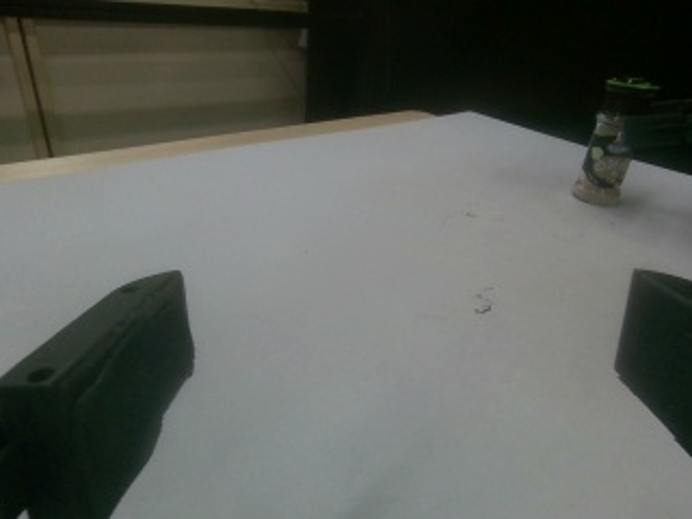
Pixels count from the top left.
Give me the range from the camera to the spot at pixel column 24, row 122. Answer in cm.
128.4 cm
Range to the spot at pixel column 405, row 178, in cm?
43.7 cm
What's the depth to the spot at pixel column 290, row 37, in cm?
175.8 cm
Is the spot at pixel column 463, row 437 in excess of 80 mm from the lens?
yes
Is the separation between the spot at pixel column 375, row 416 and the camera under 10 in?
yes
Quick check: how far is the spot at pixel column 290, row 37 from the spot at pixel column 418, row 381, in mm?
1797 mm
